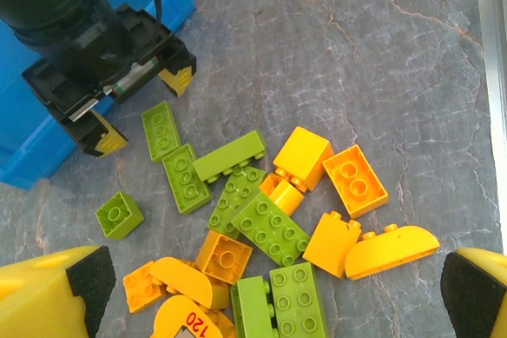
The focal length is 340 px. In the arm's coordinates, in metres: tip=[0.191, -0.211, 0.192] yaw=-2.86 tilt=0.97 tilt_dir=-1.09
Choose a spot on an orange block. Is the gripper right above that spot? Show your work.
Orange block: at (359, 188)
Where the gripper would land: (350, 296)
Offset right in the picture ≈ 0.017 m
Offset up in the picture ≈ 0.076 m
Picture right, in the arm's axes = (cos(yaw), sin(yaw)) = (cos(-2.86), sin(-2.86)) = (-0.961, -0.278)
Picture up, in the arm's axes = (-sin(yaw), cos(yaw)) = (0.278, -0.961)
Move = offset right * picture right + offset up * picture up = 0.017 * (-0.961, -0.278) + 0.076 * (0.278, -0.961) = (0.005, -0.078) m
Target = tip + move = (0.191, -0.211) + (0.005, -0.078) = (0.196, -0.289) m
Length of the move = sqrt(0.005^2 + (-0.078)^2) = 0.078 m
Lined up (within 0.02 m)? 0.078 >= 0.02, so no
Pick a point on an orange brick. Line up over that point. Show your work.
Orange brick: at (143, 292)
Where the gripper would land: (350, 296)
Offset right in the picture ≈ -0.170 m
Offset up in the picture ≈ 0.006 m
Picture right, in the arm's axes = (cos(yaw), sin(yaw)) = (cos(-2.86), sin(-2.86)) = (-0.961, -0.278)
Picture up, in the arm's axes = (-sin(yaw), cos(yaw)) = (0.278, -0.961)
Move = offset right * picture right + offset up * picture up = -0.170 * (-0.961, -0.278) + 0.006 * (0.278, -0.961) = (0.165, 0.041) m
Target = tip + move = (0.191, -0.211) + (0.165, 0.041) = (0.356, -0.170) m
Length of the move = sqrt(0.165^2 + 0.041^2) = 0.170 m
Lined up to begin with (within 0.02 m)? 0.170 >= 0.02, so no
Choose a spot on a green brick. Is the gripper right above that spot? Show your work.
Green brick: at (192, 192)
Where the gripper would land: (350, 296)
Offset right in the picture ≈ -0.135 m
Offset up in the picture ≈ 0.091 m
Picture right, in the arm's axes = (cos(yaw), sin(yaw)) = (cos(-2.86), sin(-2.86)) = (-0.961, -0.278)
Picture up, in the arm's axes = (-sin(yaw), cos(yaw)) = (0.278, -0.961)
Move = offset right * picture right + offset up * picture up = -0.135 * (-0.961, -0.278) + 0.091 * (0.278, -0.961) = (0.155, -0.050) m
Target = tip + move = (0.191, -0.211) + (0.155, -0.050) = (0.346, -0.261) m
Length of the move = sqrt(0.155^2 + (-0.050)^2) = 0.163 m
Lined up (within 0.02 m)? 0.163 >= 0.02, so no
